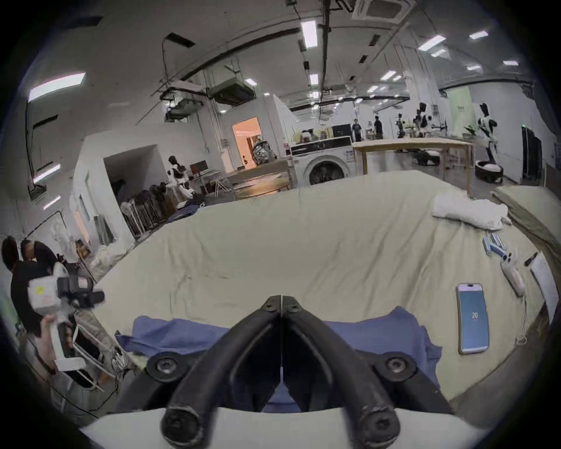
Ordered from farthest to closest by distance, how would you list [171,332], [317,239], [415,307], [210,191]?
[210,191]
[317,239]
[171,332]
[415,307]

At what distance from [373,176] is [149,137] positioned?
19.223ft

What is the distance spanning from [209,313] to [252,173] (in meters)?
1.610

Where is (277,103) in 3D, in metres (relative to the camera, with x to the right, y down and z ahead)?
(-0.120, -4.834, 5.477)

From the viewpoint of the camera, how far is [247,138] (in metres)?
6.214

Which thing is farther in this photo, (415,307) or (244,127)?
(244,127)

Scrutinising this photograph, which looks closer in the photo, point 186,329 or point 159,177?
point 186,329

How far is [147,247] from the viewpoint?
821 millimetres

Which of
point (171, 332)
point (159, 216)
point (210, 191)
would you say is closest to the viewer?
point (171, 332)

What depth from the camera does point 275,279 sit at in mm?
410

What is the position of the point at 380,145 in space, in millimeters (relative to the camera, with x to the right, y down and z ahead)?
(957, -751, 1282)

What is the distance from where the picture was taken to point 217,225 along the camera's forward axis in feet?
2.793

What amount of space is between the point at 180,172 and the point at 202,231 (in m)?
3.627

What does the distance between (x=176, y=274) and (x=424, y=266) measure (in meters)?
0.763

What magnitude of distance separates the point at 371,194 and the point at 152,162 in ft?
20.215

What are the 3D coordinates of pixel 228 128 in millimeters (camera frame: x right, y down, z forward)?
(-2152, -4004, 5952)

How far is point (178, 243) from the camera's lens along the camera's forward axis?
2.491 ft

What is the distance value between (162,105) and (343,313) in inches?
295.48

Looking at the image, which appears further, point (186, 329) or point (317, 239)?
point (317, 239)

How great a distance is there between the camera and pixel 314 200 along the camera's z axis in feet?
2.661

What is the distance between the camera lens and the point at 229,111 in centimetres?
560.6

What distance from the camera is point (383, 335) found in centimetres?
20.1

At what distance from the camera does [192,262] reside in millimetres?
571
